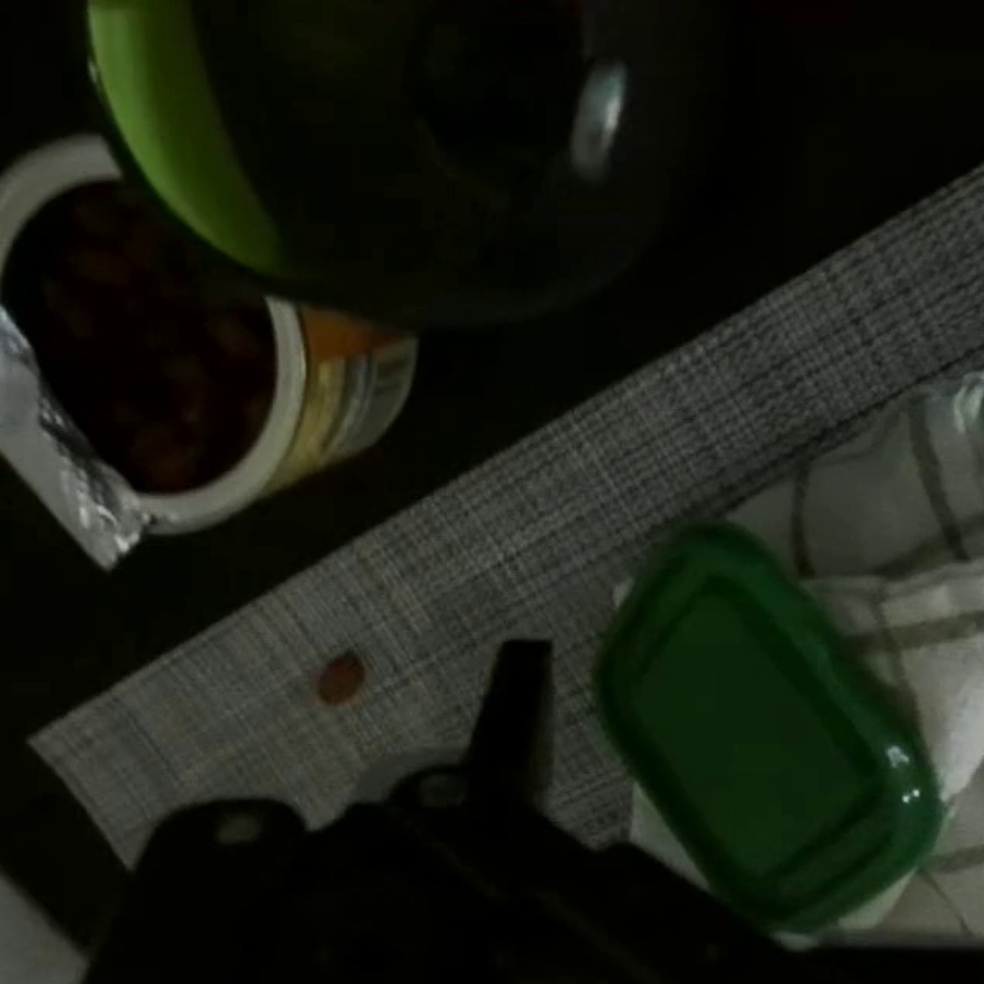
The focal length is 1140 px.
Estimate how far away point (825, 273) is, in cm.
26.6
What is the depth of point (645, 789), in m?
0.290
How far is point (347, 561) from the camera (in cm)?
32.0
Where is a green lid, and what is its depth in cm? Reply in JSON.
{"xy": [760, 730], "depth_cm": 25.2}
